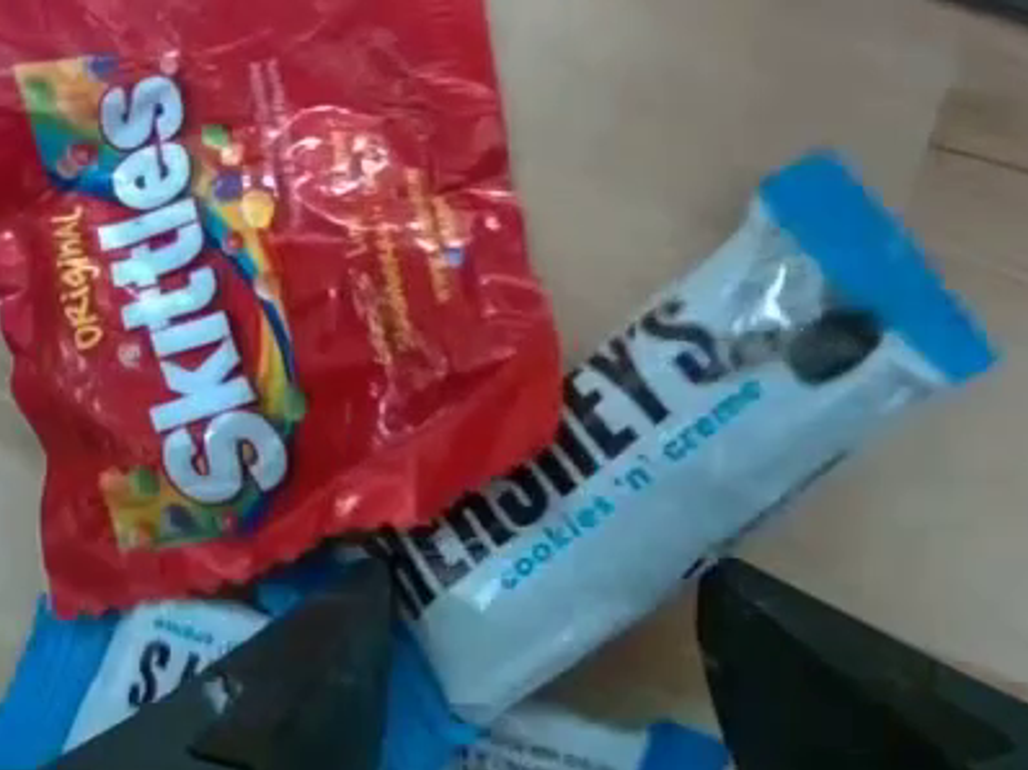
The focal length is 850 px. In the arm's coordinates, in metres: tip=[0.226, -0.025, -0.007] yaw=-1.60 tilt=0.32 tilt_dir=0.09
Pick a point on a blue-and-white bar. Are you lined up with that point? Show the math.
Blue-and-white bar: pixel (685, 453)
Where the gripper would land: (564, 602)
Offset right in the picture ≈ 0.014 m
Offset up in the picture ≈ 0.019 m
Picture right, in the arm's axes = (cos(yaw), sin(yaw)) = (cos(-1.60), sin(-1.60)) = (-0.029, -1.000)
Picture up, in the arm's axes = (-sin(yaw), cos(yaw)) = (1.000, -0.029)
Move = offset right × picture right + offset up × picture up = 0.014 × (-0.029, -1.000) + 0.019 × (1.000, -0.029) = (0.019, -0.015) m
Target = tip + move = (0.226, -0.025) + (0.019, -0.015) = (0.245, -0.040) m
Length of the move = √(0.019² + (-0.015)²) = 0.024 m
Lined up (within 0.02 m)? 0.024 ≥ 0.02, so no
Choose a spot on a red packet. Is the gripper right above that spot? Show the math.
Red packet: pixel (246, 282)
Where the gripper would land: (564, 602)
Offset right in the picture ≈ -0.040 m
Offset up in the picture ≈ 0.041 m
Picture right, in the arm's axes = (cos(yaw), sin(yaw)) = (cos(-1.60), sin(-1.60)) = (-0.029, -1.000)
Picture up, in the arm's axes = (-sin(yaw), cos(yaw)) = (1.000, -0.029)
Move = offset right × picture right + offset up × picture up = -0.040 × (-0.029, -1.000) + 0.041 × (1.000, -0.029) = (0.042, 0.039) m
Target = tip + move = (0.226, -0.025) + (0.042, 0.039) = (0.268, 0.014) m
Length of the move = √(0.042² + 0.039²) = 0.057 m
Lined up (within 0.02 m)? 0.057 ≥ 0.02, so no
